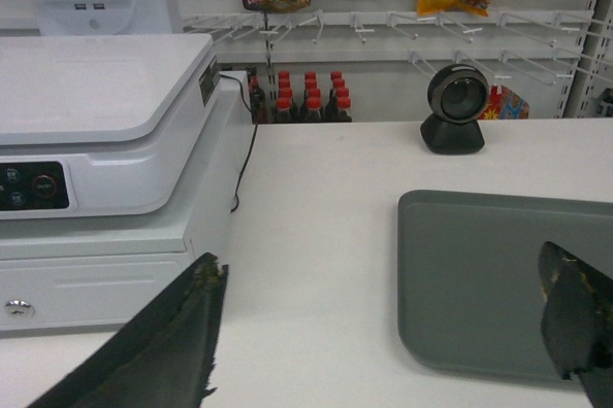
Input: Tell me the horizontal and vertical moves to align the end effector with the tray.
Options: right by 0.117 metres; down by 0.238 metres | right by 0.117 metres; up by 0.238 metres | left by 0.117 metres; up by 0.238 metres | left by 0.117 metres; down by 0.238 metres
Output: right by 0.117 metres; down by 0.238 metres
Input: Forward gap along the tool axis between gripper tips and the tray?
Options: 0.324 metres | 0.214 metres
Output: 0.214 metres
